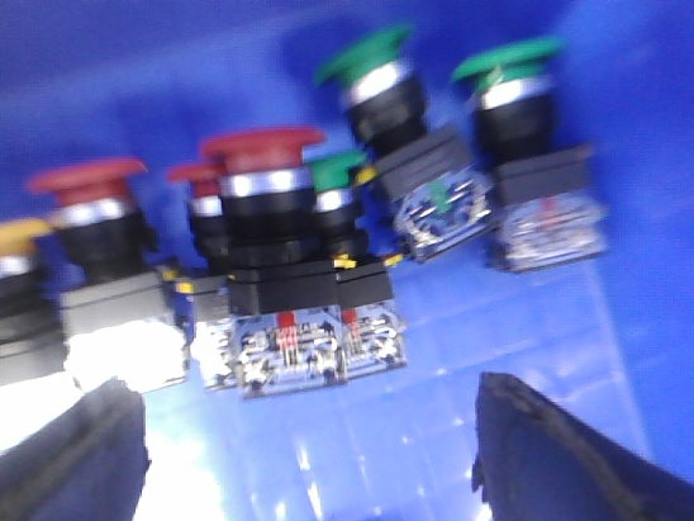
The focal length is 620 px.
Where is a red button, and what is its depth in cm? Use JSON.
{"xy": [94, 180], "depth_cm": 18.4}
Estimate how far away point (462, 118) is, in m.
0.222
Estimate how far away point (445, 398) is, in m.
0.236
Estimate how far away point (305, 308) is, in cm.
17.5
